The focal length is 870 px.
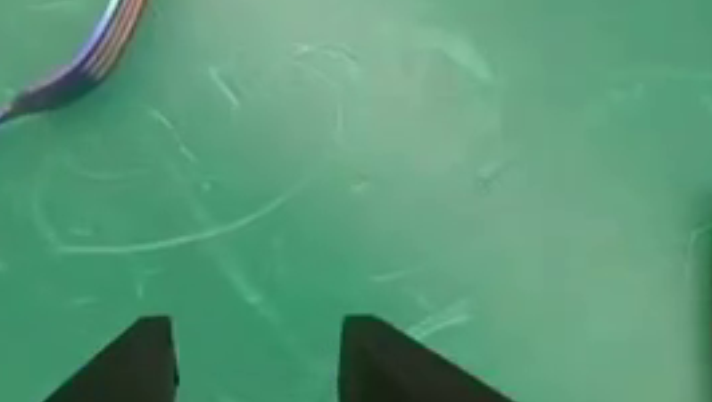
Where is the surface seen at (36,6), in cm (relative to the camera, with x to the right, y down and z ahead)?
(-8.6, -5.3, 22.3)

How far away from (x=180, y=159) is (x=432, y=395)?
15.4cm

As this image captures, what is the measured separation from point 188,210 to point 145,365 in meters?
0.144

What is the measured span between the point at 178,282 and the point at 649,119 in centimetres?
12.6

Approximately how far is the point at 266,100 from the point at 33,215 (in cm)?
7.0

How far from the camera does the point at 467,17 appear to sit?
0.766 ft

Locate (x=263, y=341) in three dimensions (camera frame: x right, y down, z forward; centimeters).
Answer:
(-2.5, 3.7, 22.8)

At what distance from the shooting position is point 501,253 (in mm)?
234

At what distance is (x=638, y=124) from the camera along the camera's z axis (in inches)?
9.32

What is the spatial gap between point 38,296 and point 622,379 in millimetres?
152

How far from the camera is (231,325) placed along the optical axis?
0.746 feet

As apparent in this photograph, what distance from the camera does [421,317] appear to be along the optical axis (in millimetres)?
232

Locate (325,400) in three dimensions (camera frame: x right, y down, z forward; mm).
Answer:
(-9, 52, 229)

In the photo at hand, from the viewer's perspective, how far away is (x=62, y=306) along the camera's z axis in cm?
22.3

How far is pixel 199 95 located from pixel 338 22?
0.134 feet

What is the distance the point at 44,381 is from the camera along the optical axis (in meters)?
0.223

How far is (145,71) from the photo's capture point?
0.741ft

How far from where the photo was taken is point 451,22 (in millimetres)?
233
